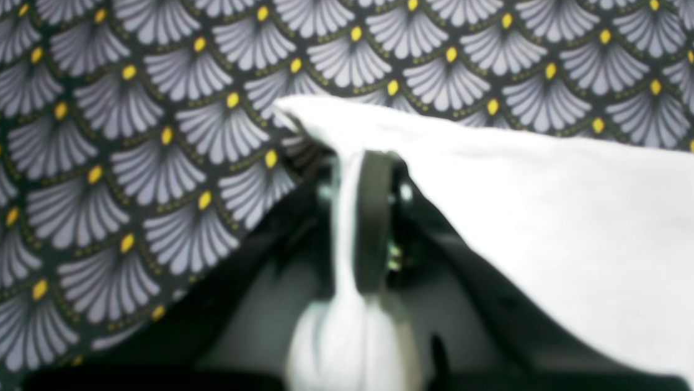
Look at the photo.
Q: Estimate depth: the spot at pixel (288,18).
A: 137 mm
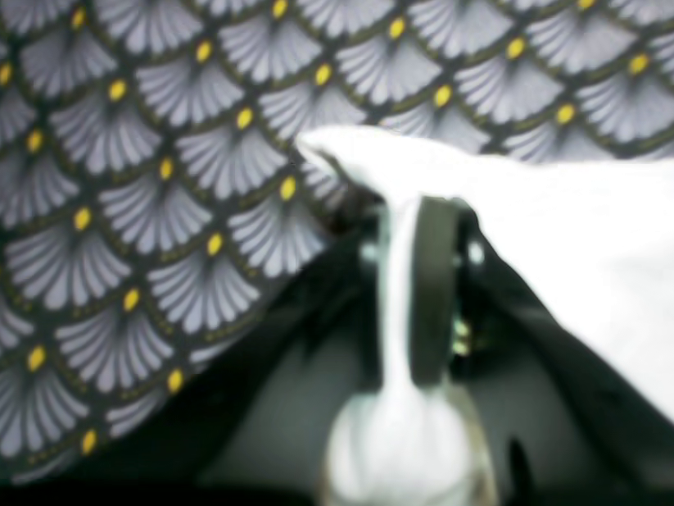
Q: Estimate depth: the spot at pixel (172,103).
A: 149 mm
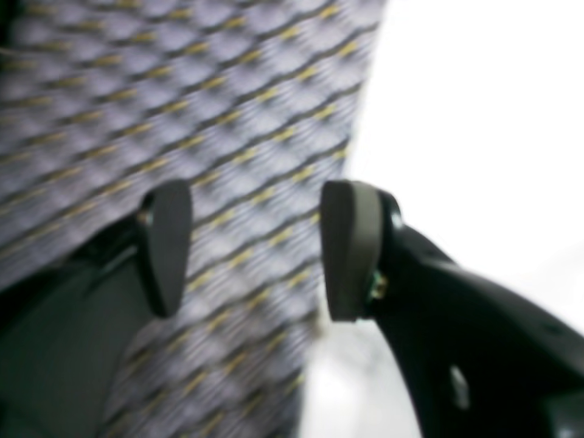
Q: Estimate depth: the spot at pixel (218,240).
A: 207 mm
